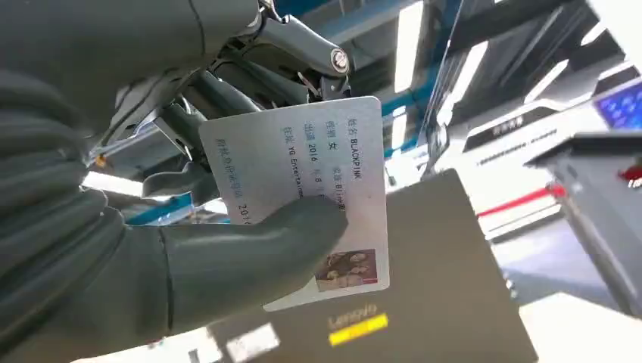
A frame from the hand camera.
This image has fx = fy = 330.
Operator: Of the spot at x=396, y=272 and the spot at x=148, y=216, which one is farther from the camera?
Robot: the spot at x=148, y=216
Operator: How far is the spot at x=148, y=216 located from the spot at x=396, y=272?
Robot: 4.72 metres
